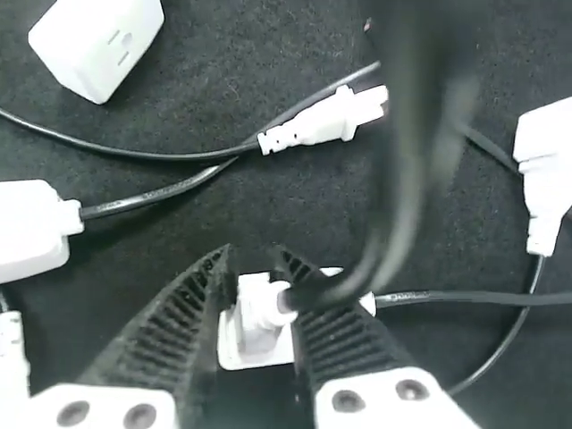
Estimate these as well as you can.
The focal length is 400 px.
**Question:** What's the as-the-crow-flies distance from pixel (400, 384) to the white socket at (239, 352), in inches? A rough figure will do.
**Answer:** 2 in

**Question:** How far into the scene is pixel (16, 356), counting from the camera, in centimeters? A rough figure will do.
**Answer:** 13 cm

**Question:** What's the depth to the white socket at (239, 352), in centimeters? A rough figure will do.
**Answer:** 12 cm

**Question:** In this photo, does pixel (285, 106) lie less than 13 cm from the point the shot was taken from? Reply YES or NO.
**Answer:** NO

